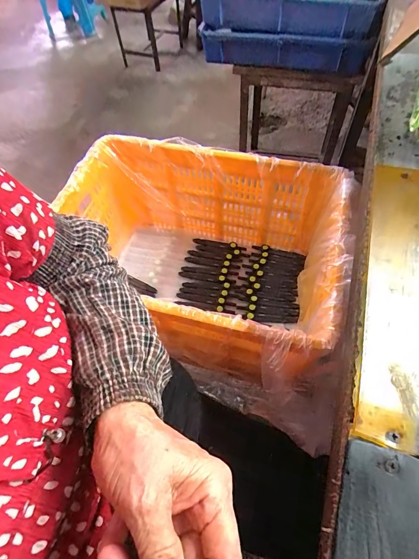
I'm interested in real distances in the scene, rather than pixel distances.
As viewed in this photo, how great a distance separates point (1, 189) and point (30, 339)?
11.3 cm

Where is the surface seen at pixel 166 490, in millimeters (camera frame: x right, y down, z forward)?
(-24, 120, 180)

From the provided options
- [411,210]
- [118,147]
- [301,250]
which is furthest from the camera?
[301,250]

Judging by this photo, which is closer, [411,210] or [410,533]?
[410,533]

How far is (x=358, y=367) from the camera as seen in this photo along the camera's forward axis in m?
0.24

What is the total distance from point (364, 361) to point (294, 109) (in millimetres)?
1694

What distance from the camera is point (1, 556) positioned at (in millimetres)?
185

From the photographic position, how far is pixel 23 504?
201mm

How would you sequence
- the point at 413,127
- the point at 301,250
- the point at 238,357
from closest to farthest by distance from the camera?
the point at 413,127 → the point at 238,357 → the point at 301,250

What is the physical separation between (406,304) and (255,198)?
46.2 cm

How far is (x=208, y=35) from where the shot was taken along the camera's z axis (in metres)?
0.96

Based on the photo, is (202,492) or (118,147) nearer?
(202,492)

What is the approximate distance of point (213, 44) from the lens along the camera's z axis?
0.98 m

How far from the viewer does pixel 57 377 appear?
0.23m

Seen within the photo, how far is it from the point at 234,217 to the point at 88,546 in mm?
626

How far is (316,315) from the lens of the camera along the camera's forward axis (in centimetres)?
43.9

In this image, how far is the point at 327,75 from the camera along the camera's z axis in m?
0.80

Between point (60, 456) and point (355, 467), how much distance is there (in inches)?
8.20

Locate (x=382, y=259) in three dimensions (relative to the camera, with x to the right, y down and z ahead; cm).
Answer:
(15.9, -1.8, 29.1)

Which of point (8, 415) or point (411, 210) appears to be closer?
point (8, 415)

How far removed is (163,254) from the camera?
79.6 cm

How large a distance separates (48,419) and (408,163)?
17.11 inches

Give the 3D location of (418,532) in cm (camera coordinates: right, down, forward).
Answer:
(11.9, 14.4, 18.1)
